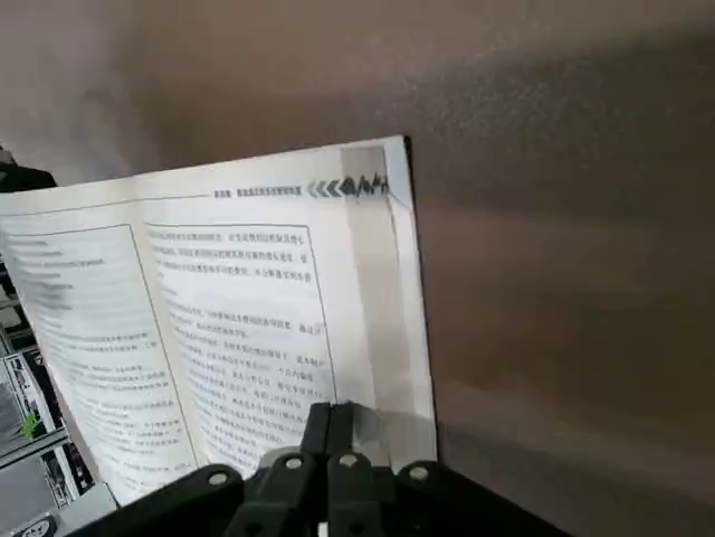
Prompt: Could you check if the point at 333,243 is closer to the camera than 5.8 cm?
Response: No.

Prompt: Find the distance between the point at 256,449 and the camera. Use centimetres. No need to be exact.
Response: Somewhere near 20 cm.

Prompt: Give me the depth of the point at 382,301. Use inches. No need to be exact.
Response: Looks like 5 in.

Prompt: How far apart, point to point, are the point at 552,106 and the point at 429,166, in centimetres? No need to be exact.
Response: 3 cm

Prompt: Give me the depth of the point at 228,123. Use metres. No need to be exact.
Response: The point at 228,123 sits about 0.17 m away.

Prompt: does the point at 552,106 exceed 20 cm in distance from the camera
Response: No.

